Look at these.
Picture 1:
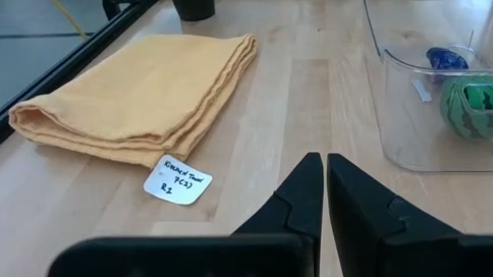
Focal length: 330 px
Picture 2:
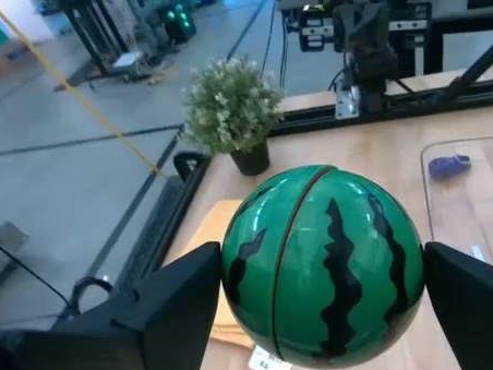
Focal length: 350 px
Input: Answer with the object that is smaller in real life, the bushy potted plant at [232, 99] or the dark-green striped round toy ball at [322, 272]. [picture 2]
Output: dark-green striped round toy ball
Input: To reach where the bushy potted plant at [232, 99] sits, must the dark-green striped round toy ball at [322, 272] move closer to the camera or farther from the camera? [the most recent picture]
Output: farther
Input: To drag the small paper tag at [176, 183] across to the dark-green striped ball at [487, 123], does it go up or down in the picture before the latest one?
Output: up
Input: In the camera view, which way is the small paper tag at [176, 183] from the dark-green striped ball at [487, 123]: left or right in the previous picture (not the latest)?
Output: left
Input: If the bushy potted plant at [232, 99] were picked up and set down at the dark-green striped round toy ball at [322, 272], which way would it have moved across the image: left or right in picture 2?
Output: right
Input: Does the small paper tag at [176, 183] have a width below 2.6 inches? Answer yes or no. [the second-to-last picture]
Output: yes
